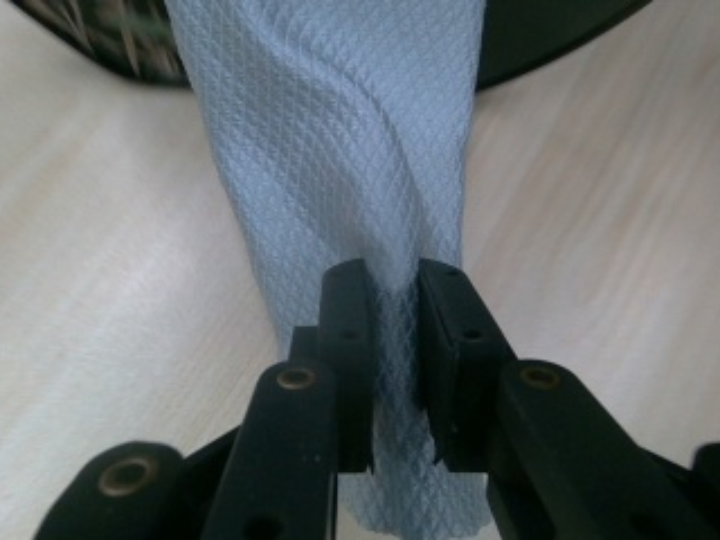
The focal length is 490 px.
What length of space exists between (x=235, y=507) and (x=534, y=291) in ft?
0.428

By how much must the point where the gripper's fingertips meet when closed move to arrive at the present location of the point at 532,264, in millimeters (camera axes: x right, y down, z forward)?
(50, -9, 46)

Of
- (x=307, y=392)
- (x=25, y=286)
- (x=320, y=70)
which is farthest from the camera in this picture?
(x=25, y=286)

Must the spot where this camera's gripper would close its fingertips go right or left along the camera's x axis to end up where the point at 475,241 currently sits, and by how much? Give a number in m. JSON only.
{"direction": "right", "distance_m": 0.031}

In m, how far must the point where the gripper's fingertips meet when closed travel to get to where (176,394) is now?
0.065

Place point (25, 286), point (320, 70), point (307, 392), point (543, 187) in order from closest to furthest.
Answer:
point (307, 392), point (320, 70), point (25, 286), point (543, 187)

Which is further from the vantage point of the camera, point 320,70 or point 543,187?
point 543,187

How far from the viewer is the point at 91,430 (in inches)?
4.97

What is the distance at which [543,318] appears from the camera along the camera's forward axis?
157 millimetres

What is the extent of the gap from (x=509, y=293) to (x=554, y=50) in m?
0.074

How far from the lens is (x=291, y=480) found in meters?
0.052

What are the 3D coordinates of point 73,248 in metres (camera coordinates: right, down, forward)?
(-0.080, -0.006, 0.133)

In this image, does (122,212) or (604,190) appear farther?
(604,190)

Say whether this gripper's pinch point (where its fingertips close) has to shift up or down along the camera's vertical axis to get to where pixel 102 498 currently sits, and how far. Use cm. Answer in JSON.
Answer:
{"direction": "down", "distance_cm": 1.7}

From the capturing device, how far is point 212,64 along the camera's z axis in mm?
92

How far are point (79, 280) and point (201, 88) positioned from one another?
0.231 ft

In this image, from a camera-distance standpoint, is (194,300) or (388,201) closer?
(388,201)

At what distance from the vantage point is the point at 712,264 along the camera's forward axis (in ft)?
0.567

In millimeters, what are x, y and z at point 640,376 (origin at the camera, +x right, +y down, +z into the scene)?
(91, 35, 161)

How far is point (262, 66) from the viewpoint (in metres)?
0.090

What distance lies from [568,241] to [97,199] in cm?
14.6

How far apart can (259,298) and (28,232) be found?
0.216 feet

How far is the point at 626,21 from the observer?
183mm

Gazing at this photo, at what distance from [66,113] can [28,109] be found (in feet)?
0.034

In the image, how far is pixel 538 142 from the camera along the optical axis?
16.7cm

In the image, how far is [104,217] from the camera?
0.136 meters

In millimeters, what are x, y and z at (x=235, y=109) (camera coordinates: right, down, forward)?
(-24, -31, 95)
